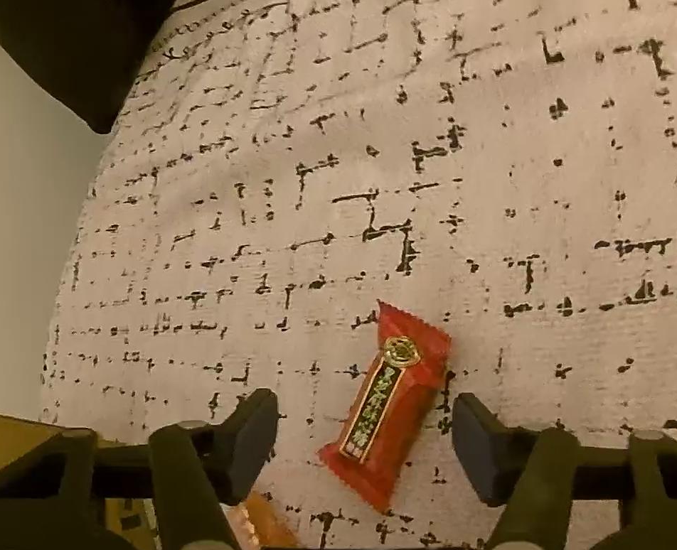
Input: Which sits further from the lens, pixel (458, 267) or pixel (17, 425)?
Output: Pixel (17, 425).
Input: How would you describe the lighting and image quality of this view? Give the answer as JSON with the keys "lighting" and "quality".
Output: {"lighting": "dim and warm-toned", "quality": "slightly soft and grainy"}
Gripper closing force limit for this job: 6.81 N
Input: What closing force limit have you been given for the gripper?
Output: 6.81 N
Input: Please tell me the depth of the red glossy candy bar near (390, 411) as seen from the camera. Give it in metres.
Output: 0.177 metres.
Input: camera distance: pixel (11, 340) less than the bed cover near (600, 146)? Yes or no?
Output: No.
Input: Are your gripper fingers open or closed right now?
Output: Your gripper fingers are open, with a gap between them.
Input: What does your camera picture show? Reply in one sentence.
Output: A small red wrapped item with a gold emblem and a dark label lies between two dark gripper fingers on a pale cloth with a broken dark line pattern.
